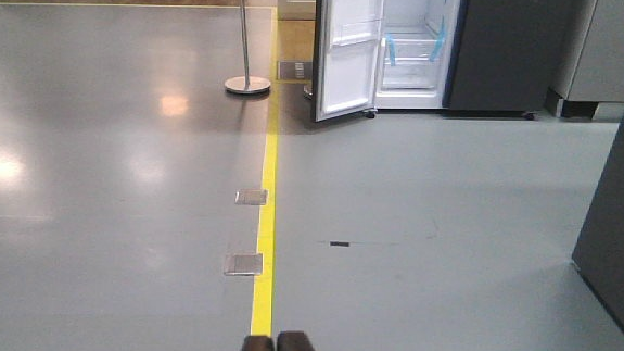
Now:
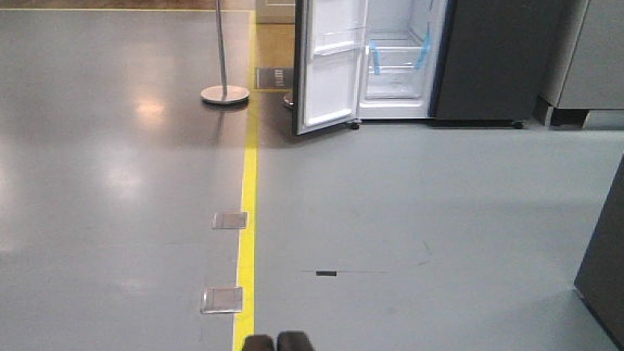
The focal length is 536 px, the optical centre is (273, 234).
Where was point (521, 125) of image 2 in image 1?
[532, 116]
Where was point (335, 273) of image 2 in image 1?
[348, 244]
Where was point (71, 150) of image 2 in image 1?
[102, 133]
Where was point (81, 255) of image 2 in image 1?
[115, 224]
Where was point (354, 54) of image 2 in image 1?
[371, 45]
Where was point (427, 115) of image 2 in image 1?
[440, 106]
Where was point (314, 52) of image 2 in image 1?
[332, 43]
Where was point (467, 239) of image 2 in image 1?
[473, 217]
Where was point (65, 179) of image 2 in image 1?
[98, 158]
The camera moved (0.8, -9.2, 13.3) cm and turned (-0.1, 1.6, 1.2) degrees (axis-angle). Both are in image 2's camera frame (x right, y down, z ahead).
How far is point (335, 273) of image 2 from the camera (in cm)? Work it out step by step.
In image 1: (348, 244)
Lens distortion: small
Corrected for the turn = (348, 244) rotated by (0.1, -1.6, -1.2) degrees = (333, 242)
Disparity in y = 242 − 273 = -31 px
Pixels from centre = 242 − 234 = 8 px
Depth = (focal length × move down − pixels from centre × move ahead) ÷ disparity = (536 × (-9.2) − 8 × 13.3) ÷ (-31) = (-4931.2 − 106.4) ÷ (-31) = -5037.6 ÷ (-31) = 162.5 cm
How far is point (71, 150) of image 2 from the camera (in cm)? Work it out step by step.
In image 1: (102, 133)
Lens distortion: small
Corrected for the turn = (102, 133) rotated by (0.1, -1.6, -1.2) degrees = (83, 135)
Disparity in y = 135 − 150 = -15 px
Pixels from centre = 135 − 234 = -99 px
Depth = (focal length × move down − pixels from centre × move ahead) ÷ disparity = (536 × (-9.2) − (-99) × 13.3) ÷ (-15) = (-4931.2 − (-1316.7)) ÷ (-15) = -3614.5 ÷ (-15) = 241.0 cm
